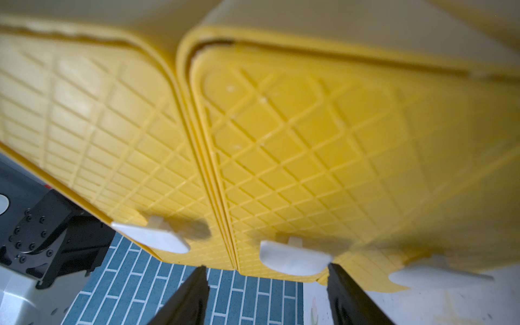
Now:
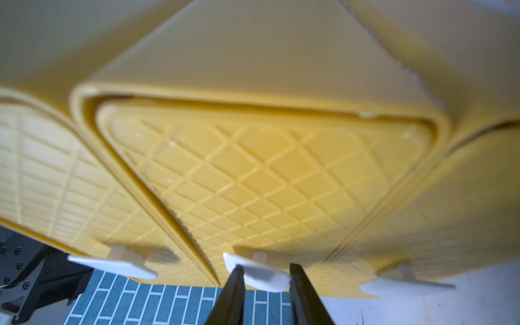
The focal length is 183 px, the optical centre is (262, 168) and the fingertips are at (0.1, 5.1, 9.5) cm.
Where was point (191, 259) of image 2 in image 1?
[223, 237]
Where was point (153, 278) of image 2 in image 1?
[183, 252]
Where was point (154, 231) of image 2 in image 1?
[200, 201]
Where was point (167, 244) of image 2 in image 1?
[206, 218]
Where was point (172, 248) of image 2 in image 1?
[209, 222]
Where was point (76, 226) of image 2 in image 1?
[124, 192]
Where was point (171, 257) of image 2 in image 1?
[203, 233]
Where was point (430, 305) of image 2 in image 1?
[452, 297]
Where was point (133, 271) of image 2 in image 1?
[169, 242]
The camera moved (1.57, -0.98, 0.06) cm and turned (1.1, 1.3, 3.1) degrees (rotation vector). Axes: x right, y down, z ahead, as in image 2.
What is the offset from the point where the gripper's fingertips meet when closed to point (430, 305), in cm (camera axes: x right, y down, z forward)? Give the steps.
Match in image 1: (452, 297)
Lens distortion: small
Corrected for the turn = (452, 297) rotated by (-1.1, -1.3, -3.1) degrees = (453, 289)
Shift in x = 453 − 430 = 23 px
Pixels from centre = 453 − 262 = 191 px
Depth = (focal length × move right − pixels from centre × move ahead) / shift = (183 × 1.57 − 191 × 0.06) / 23 = (287.31 − 11.46) / 23 = 275.85 / 23 = 12.0 cm
Right of the camera ≈ 11.1 cm
Down from the camera ≈ 8.4 cm
Offset = (right, down, depth) − fingertips = (11.1, 8.4, 12.0) − (0.1, 5.1, 9.5) = (11.0, 3.3, 2.5) cm
Would closing now pinch that exact spot? no
